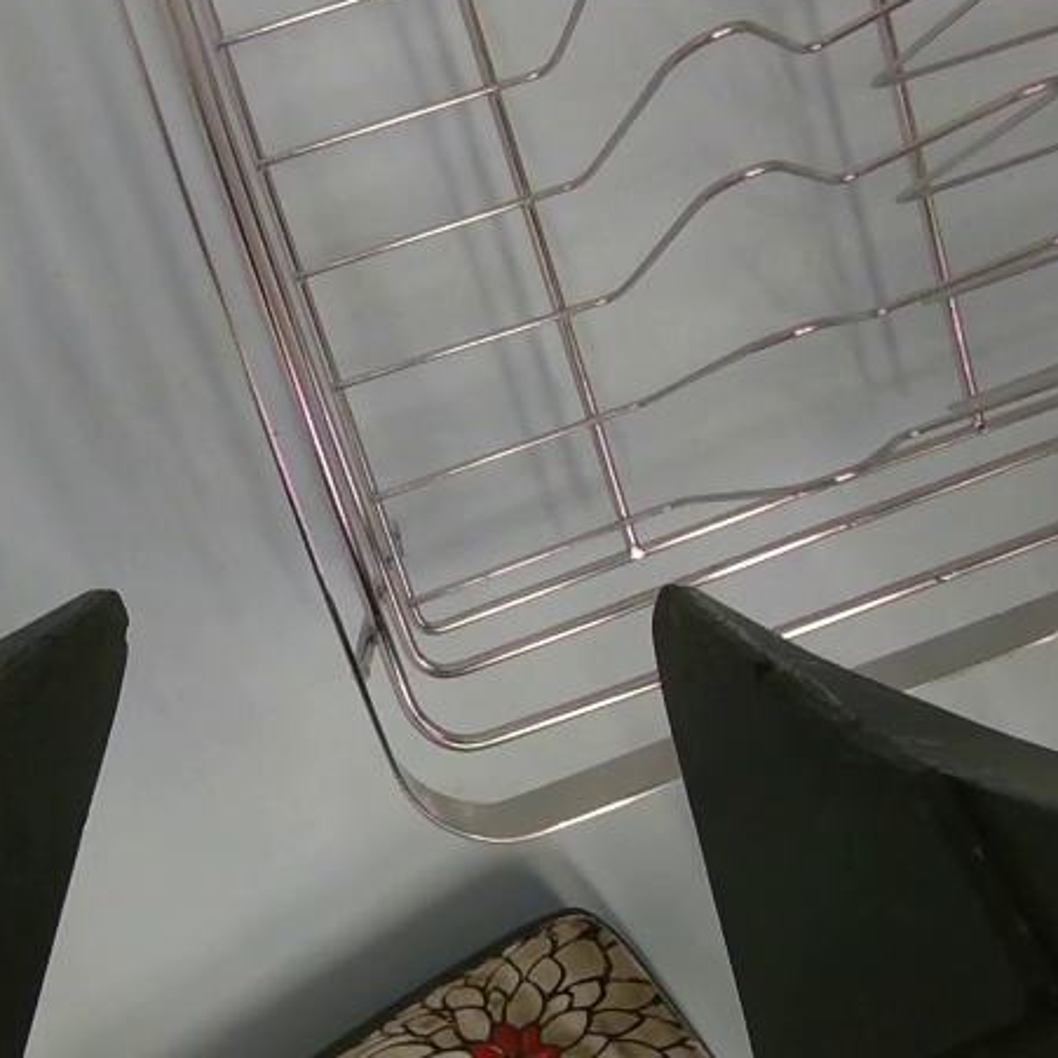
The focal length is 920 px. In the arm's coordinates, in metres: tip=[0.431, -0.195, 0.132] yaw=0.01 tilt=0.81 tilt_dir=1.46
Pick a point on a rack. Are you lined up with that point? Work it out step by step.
Rack: pixel (486, 505)
Where the gripper would land, going straight down: (340, 531)
Gap right in the image ≈ 0.043 m
Gap up in the image ≈ 0.007 m
Image right, in the arm's axes = (cos(yaw), sin(yaw)) = (cos(0.01), sin(0.01)) = (1.000, 0.010)
Image up, in the arm's axes = (-sin(yaw), cos(yaw)) = (-0.010, 1.000)
Move = gap right × image right + gap up × image up = 0.043 × (1.000, 0.010) + 0.007 × (-0.010, 1.000) = (0.043, 0.007) m
Goal = tip + move = (0.431, -0.195) + (0.043, 0.007) = (0.474, -0.188) m
Length of the move = √(0.043² + 0.007²) = 0.044 m
Lined up (within 0.02 m)? 0.044 ≥ 0.02, so no
